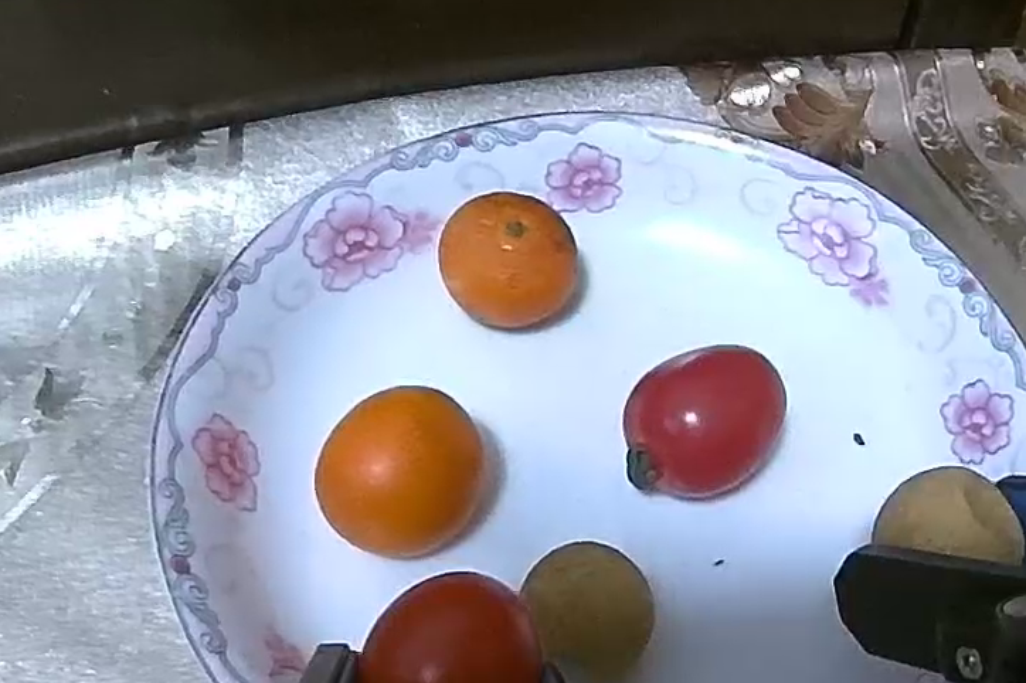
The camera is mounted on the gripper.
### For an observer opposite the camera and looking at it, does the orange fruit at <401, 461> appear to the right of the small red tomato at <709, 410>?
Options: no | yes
yes

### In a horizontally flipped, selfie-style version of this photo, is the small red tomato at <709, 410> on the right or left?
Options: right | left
left

